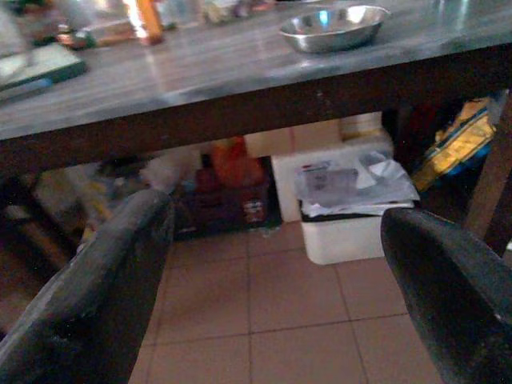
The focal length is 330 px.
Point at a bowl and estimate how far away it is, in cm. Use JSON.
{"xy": [332, 16], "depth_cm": 49.9}
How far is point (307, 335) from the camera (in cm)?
87.5
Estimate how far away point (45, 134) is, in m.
0.448
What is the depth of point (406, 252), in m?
0.089
